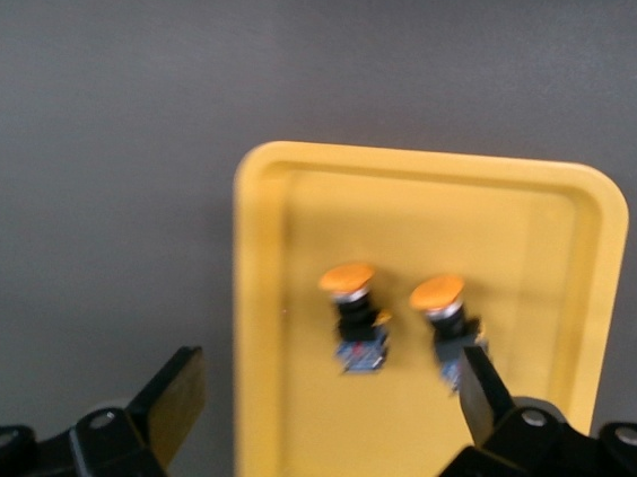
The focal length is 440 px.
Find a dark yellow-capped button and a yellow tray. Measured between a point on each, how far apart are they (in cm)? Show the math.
Dark yellow-capped button: at (437, 291), depth ≈ 31.2 cm
Yellow tray: at (533, 231), depth ≈ 30.8 cm
Gap in the image plane ≈ 8.0 cm
Depth gap = 31.2 − 30.8 = 0.4 cm
Distance = √(gap in the image plane² + depth gap²) = √(8.0² + 0.4²) = 8.0 cm
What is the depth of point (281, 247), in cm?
35.9
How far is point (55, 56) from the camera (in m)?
0.394
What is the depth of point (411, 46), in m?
0.310
